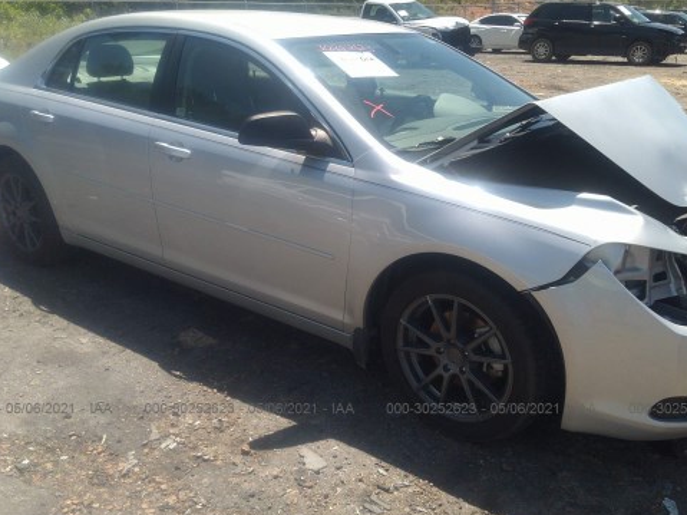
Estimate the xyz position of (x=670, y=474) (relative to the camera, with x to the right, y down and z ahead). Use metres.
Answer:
(1.28, 0.85, 2.80)

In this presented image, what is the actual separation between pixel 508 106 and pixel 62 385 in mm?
2673

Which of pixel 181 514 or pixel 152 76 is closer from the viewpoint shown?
pixel 181 514

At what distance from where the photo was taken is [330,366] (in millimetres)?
3691

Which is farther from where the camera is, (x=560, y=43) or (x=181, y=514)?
(x=560, y=43)

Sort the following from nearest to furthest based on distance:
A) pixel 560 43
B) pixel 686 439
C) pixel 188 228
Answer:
pixel 686 439 < pixel 188 228 < pixel 560 43

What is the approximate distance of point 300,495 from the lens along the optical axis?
108 inches

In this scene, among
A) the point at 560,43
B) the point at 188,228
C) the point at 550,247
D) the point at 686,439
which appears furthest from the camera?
the point at 560,43

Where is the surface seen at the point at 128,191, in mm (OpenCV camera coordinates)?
(-1162, -358, 3975)

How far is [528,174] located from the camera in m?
2.93

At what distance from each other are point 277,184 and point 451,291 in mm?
969

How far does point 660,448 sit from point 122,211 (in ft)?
9.64

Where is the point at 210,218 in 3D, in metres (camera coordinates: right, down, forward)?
(-0.65, -0.19, 3.59)

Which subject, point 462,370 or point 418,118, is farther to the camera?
point 418,118

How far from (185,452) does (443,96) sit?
2.15 meters

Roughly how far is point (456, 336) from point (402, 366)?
0.32 metres

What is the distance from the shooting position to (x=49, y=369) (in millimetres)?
3700

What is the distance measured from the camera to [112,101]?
4.14 metres

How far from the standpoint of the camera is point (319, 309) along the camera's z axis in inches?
130

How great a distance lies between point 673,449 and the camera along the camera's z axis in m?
2.94

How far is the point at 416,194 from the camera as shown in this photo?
2897mm

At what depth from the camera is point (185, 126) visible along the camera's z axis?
3.70 m

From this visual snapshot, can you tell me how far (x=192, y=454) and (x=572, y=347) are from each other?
1.57 meters
